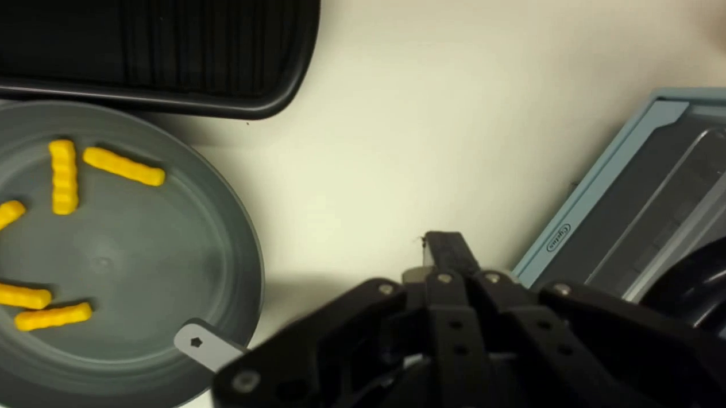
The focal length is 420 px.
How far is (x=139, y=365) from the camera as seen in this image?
36.1 centimetres

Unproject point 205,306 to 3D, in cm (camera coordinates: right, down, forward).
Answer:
(-13.3, 8.7, 35.8)

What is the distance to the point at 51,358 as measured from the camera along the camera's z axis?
1.142 feet

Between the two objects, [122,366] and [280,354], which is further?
[122,366]

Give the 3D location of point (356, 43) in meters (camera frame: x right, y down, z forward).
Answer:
(-0.005, -0.121, 0.318)

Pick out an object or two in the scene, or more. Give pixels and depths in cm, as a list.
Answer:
- oven door (635,213): 29.8 cm

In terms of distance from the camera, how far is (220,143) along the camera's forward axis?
0.327 metres

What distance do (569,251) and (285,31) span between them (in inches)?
10.71

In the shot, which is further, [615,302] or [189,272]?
[189,272]

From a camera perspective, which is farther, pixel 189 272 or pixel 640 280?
pixel 189 272

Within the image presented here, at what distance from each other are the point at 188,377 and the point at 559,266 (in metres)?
0.318

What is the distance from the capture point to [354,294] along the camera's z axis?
4.64 inches

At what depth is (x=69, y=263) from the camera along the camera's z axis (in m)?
0.332

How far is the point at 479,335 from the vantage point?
0.094m

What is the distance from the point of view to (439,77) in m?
0.333

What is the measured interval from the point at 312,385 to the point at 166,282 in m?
0.304

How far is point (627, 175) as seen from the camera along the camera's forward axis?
1.010 ft

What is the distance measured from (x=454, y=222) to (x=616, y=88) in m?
0.176
